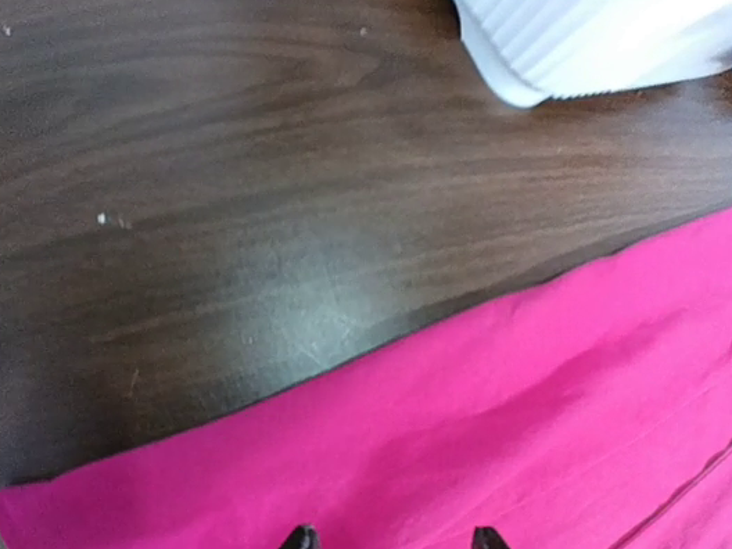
Judging by eye, pixel (210, 337) is 15.3 cm from the camera.
A straight line from pixel (381, 319) to pixel (362, 257) would be 2.5 cm long.
In this image, the depth of pixel (436, 362) is roughly 17.2 cm.
The distance of pixel (279, 2) from pixel (501, 216) is about 14.6 cm.
Relative to the camera, pixel (279, 2) sits at a depth of 19.4 cm.
From the viewpoint of this photo, pixel (502, 280) is 19.8 cm away.
Pixel (362, 257) lies at roughly 17.8 cm from the camera.
